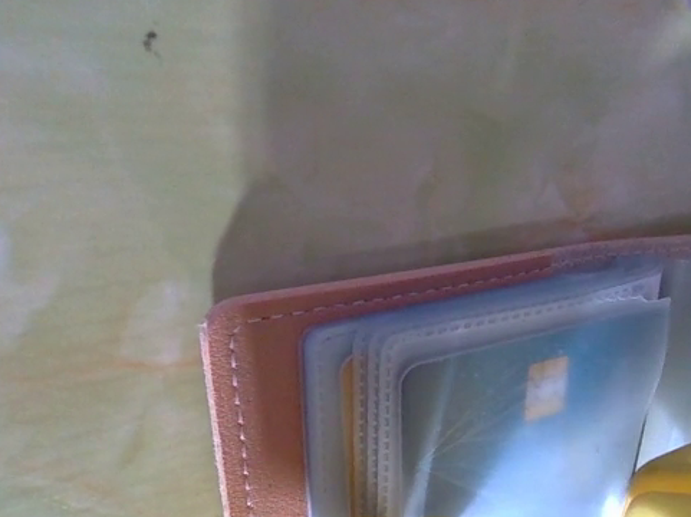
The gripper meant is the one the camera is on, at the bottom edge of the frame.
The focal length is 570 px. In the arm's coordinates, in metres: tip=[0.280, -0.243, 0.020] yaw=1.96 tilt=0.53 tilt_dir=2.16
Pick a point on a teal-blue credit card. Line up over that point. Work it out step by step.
Teal-blue credit card: pixel (510, 450)
Spot straight below the gripper: (401, 510)
Error right in the picture ≈ 0.019 m
Error up in the picture ≈ 0.009 m
Picture right, in the arm's axes = (cos(yaw), sin(yaw)) = (cos(1.96), sin(1.96)) = (-0.379, 0.925)
Picture up, in the arm's axes = (-sin(yaw), cos(yaw)) = (-0.925, -0.379)
Move = error right · picture right + error up · picture up = 0.019 · (-0.379, 0.925) + 0.009 · (-0.925, -0.379) = (-0.016, 0.014) m
Goal = tip + move = (0.280, -0.243) + (-0.016, 0.014) = (0.264, -0.229) m
Length of the move = √((-0.016)² + 0.014²) = 0.021 m
Lined up to begin with (within 0.02 m)? 0.021 ≥ 0.02, so no
